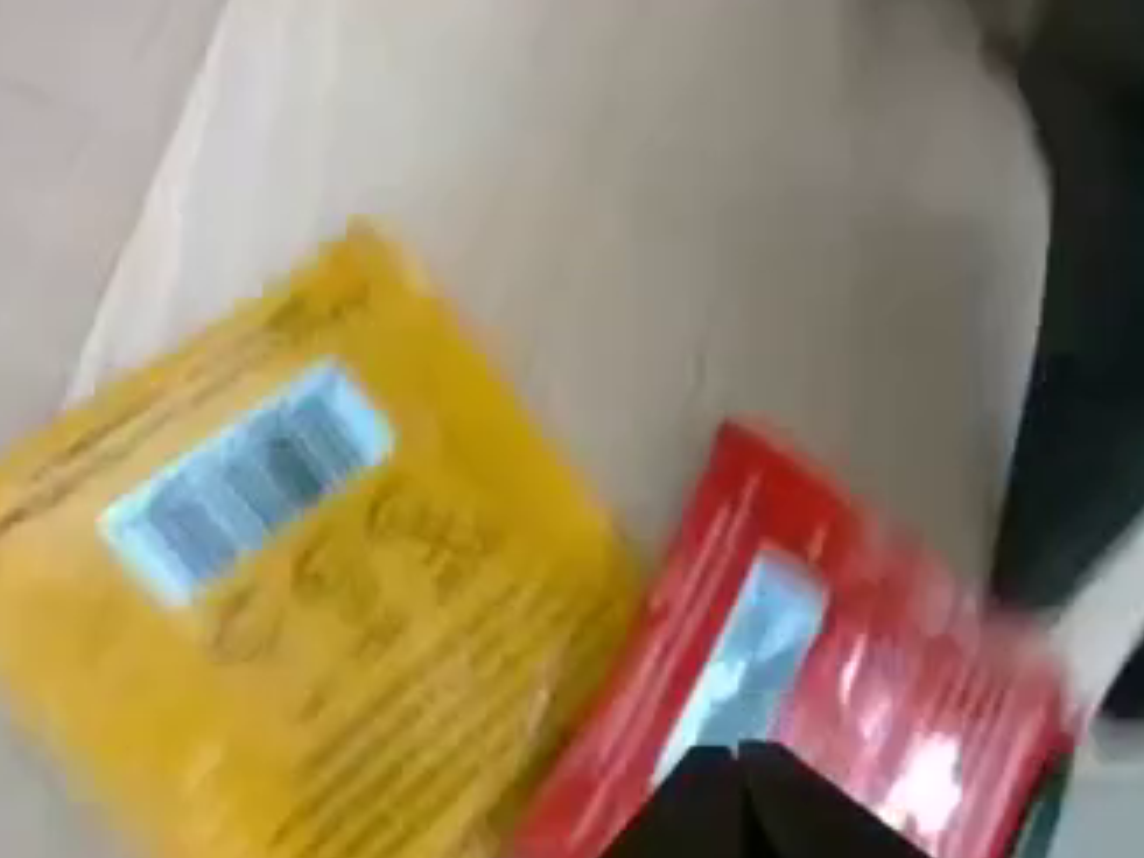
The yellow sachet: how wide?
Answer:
6.2cm
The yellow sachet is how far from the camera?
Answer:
11.9cm
